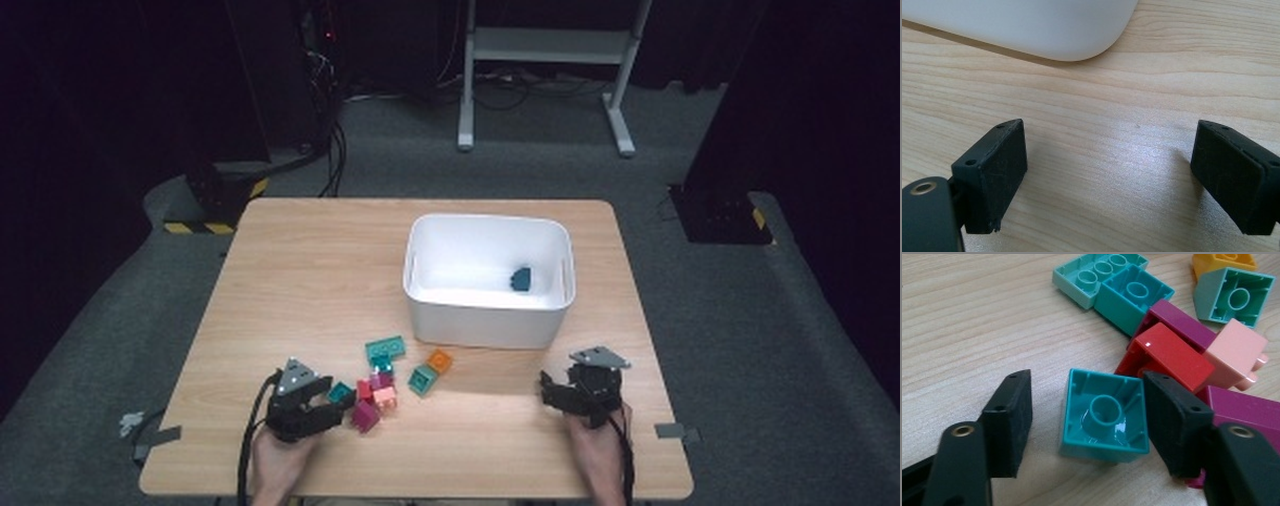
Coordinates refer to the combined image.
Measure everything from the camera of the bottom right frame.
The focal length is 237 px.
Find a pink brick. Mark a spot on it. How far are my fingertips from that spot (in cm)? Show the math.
Where the fingertips would meet: at (1084, 391), depth ≈ 11.4 cm
Pink brick: at (1238, 353), depth ≈ 10.5 cm
Forward = object depth − fingertip depth = 10.5 − 11.4 = -0.9 cm
Right of the fingertips ≈ 6.9 cm
Down from the fingertips ≈ -1.8 cm
Total distance = √(forward² + right² + down²) = √((-0.9)² + 6.9² + (-1.8)²) = 7.2 cm
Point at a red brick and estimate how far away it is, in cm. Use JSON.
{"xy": [1165, 356], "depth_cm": 9.9}
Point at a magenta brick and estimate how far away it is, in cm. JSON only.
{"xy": [1250, 413], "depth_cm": 8.9}
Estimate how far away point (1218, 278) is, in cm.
14.7
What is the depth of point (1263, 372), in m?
0.145
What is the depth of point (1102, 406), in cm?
8.7
